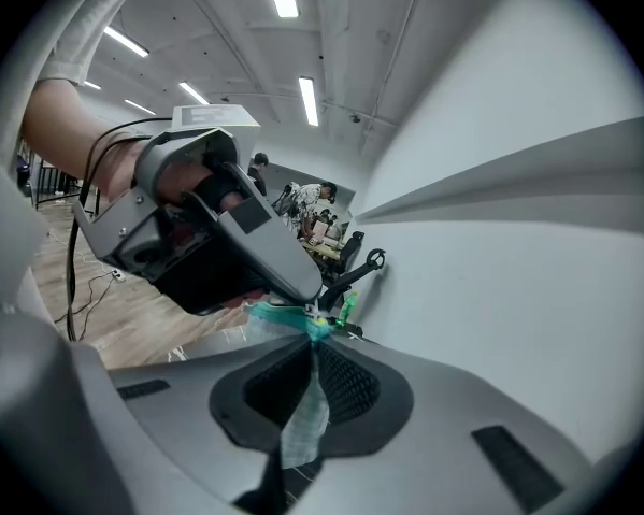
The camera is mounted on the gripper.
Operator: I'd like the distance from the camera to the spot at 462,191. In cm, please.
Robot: 66.7 cm.
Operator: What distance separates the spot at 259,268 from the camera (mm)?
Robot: 106 mm.
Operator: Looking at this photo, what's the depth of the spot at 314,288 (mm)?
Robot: 114 mm.
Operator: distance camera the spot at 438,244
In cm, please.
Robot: 80.5 cm.
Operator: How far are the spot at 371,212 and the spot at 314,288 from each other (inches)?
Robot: 97.0 in.
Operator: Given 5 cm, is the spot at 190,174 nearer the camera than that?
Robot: No.
